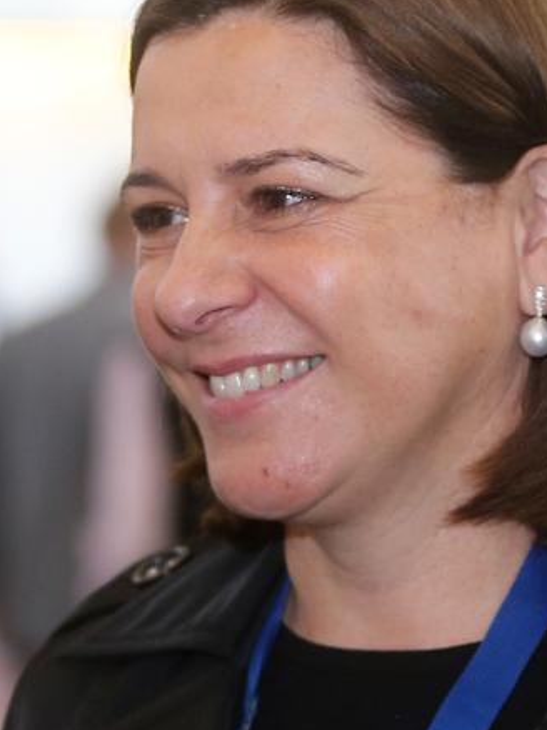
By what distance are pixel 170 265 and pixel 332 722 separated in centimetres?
41

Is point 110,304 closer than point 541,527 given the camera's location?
No

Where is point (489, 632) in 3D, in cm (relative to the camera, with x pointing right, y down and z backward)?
(17, 21, -164)

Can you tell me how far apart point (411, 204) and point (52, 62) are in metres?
9.38

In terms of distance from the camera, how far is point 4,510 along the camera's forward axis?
6908 mm

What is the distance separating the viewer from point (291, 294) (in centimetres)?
156

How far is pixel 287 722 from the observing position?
174cm

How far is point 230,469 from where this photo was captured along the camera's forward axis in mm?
1629

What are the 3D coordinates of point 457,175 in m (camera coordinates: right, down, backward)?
(0.14, -0.14, -1.59)

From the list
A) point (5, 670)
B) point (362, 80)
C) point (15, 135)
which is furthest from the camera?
point (15, 135)

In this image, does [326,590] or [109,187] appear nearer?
[326,590]

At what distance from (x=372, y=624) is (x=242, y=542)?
0.74ft

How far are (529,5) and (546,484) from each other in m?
0.38

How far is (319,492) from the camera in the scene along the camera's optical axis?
160cm

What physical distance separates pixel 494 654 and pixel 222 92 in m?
0.48

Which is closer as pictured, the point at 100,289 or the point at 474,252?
the point at 474,252

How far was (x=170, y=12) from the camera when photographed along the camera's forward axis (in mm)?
1651

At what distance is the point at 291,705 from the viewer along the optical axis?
68.9 inches

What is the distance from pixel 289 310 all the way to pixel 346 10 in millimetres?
229

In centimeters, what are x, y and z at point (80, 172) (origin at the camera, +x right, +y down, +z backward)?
(-102, -102, -1113)

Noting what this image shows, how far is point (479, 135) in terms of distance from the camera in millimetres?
1587

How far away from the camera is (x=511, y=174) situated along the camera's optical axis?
5.30 feet

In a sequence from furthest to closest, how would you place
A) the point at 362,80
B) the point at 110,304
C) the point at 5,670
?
1. the point at 5,670
2. the point at 110,304
3. the point at 362,80
